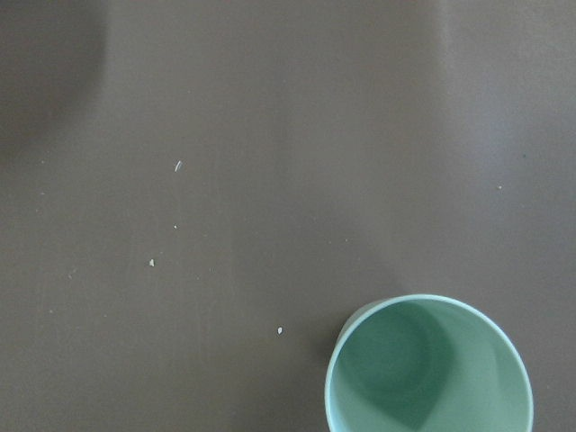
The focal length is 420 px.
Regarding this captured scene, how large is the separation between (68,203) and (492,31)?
0.28 metres

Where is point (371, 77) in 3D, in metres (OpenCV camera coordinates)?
(0.050, -0.085, 0.254)

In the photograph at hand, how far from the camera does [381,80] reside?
25.3 centimetres

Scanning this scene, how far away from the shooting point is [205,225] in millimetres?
251

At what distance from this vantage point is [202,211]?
0.25 m

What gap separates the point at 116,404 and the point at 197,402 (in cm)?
4.8

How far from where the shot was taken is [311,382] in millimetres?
239

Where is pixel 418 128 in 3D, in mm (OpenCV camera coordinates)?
(78, -54, 249)

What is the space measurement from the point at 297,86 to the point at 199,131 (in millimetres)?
66

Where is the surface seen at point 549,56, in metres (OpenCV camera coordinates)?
(0.157, -0.097, 0.250)

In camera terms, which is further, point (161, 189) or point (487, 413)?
point (161, 189)

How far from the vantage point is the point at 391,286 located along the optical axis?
24.1cm

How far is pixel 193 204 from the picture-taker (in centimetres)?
25.2

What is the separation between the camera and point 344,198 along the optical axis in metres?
0.25

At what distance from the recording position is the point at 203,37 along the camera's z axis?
26.2cm

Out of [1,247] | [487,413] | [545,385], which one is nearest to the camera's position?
[487,413]

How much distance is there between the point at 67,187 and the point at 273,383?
171 millimetres

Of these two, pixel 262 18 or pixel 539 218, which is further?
pixel 262 18

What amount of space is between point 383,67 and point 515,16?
8.6 cm

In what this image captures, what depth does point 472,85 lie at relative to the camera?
0.822 feet

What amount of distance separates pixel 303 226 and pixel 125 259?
0.356ft

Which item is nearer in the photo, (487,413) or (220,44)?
(487,413)

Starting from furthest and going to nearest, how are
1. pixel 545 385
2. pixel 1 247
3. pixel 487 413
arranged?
pixel 1 247
pixel 545 385
pixel 487 413
